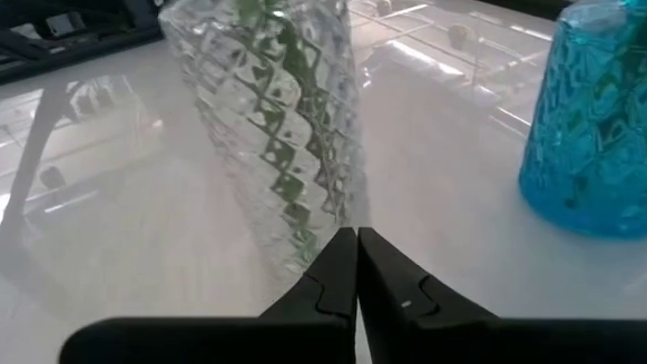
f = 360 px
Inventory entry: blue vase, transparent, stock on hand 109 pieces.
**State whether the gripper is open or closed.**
closed

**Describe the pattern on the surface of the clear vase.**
crisscross diamond pattern

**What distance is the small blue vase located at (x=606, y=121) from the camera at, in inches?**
Its depth is about 5 inches.

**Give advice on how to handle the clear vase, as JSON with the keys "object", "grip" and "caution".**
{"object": "clear vase", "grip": "hold firmly but gently around the body and keep it upright", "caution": "it looks breakable and may hold water, so avoid squeezing hard, knocking or tipping it"}

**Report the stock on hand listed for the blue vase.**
109 pieces

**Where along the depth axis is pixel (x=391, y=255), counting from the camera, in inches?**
I'd estimate 3 inches.

